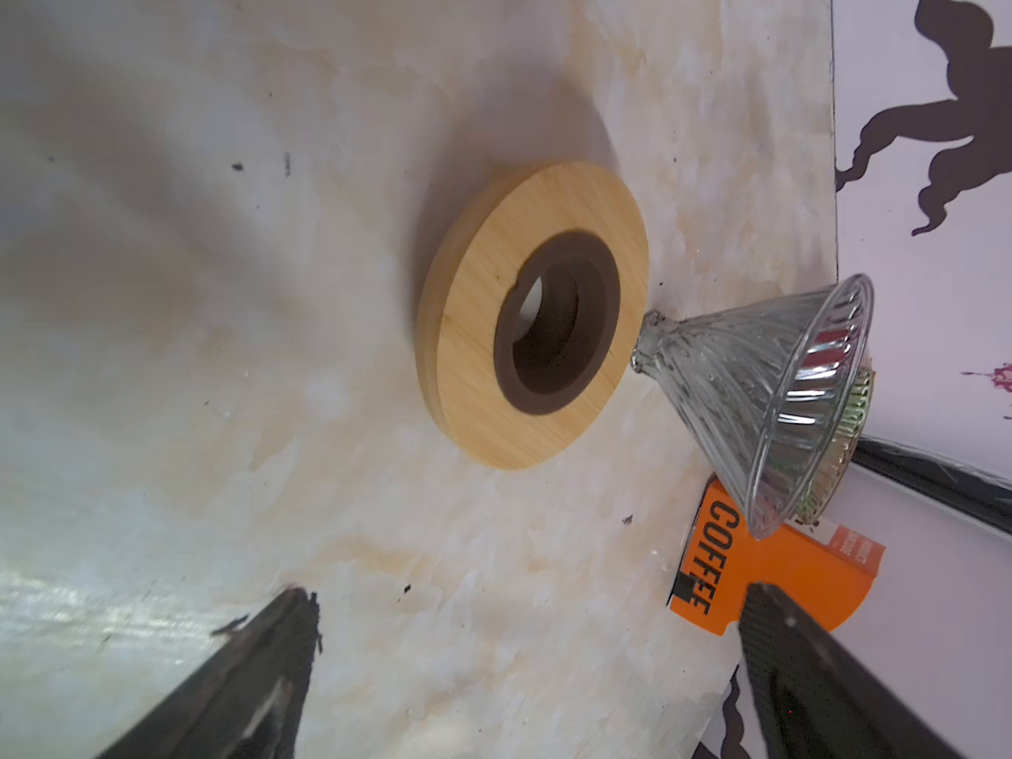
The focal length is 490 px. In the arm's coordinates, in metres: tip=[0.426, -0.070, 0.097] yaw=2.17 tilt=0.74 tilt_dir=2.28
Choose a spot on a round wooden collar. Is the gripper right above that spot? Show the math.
Round wooden collar: at (515, 389)
Going straight down, the gripper lands at: (336, 435)
Error right in the image ≈ 0.050 m
Error up in the image ≈ 0.007 m
Image right, in the arm's axes = (cos(yaw), sin(yaw)) = (cos(2.17), sin(2.17)) = (-0.564, 0.826)
Image up, in the arm's axes = (-sin(yaw), cos(yaw)) = (-0.826, -0.564)
Move = error right * image right + error up * image up = 0.050 * (-0.564, 0.826) + 0.007 * (-0.826, -0.564) = (-0.034, 0.037) m
New position = tip + move = (0.426, -0.070) + (-0.034, 0.037) = (0.392, -0.033) m
Length of the move = sqrt((-0.034)^2 + 0.037^2) = 0.050 m
Lined up (within 0.02 m)? 0.050 >= 0.02, so no
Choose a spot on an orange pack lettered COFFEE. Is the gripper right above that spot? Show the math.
Orange pack lettered COFFEE: at (818, 560)
Going straight down, the gripper lands at: (336, 435)
Error right in the image ≈ 0.276 m
Error up in the image ≈ -0.177 m
Image right, in the arm's axes = (cos(yaw), sin(yaw)) = (cos(2.17), sin(2.17)) = (-0.564, 0.826)
Image up, in the arm's axes = (-sin(yaw), cos(yaw)) = (-0.826, -0.564)
Move = error right * image right + error up * image up = 0.276 * (-0.564, 0.826) + (-0.177) * (-0.826, -0.564) = (-0.009, 0.328) m
New position = tip + move = (0.426, -0.070) + (-0.009, 0.328) = (0.417, 0.258) m
Length of the move = sqrt((-0.009)^2 + 0.328^2) = 0.328 m
Lined up (within 0.02 m)? 0.328 >= 0.02, so no
